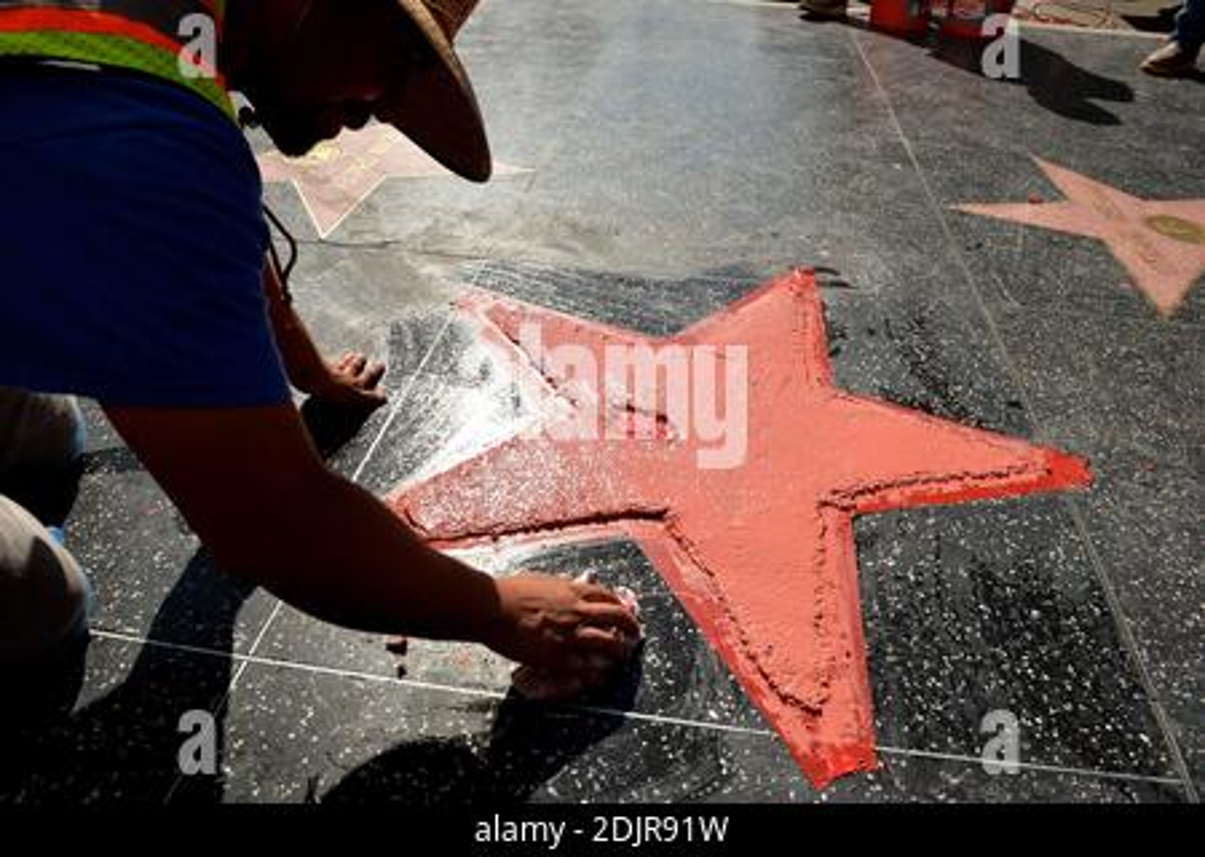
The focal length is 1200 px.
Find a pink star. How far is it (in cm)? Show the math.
Position in the image: (737, 507)
Opposite edges: (469, 309), (1085, 480)
Apparent span = √((1085 − 469)² + (480 − 309)²) = 639 px
Physical span ≈ 74.0 cm
Distance from the camera = focal length × physical span ÷ apparent span = 1200 × 74.0 ÷ 639 = 139.0 cm
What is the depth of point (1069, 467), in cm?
145.0
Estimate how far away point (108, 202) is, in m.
0.82
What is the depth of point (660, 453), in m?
1.44
